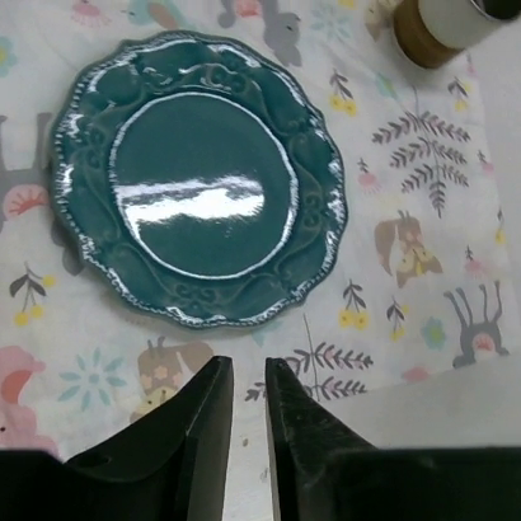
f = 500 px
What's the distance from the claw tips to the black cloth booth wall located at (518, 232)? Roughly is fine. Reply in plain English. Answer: I don't see the black cloth booth wall anywhere in the frame.
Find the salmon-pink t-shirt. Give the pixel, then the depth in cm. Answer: This image doesn't seem to have a salmon-pink t-shirt in it.
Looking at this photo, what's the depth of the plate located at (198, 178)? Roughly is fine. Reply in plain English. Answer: The scene depth at the plate located at (198, 178) is 34 cm.
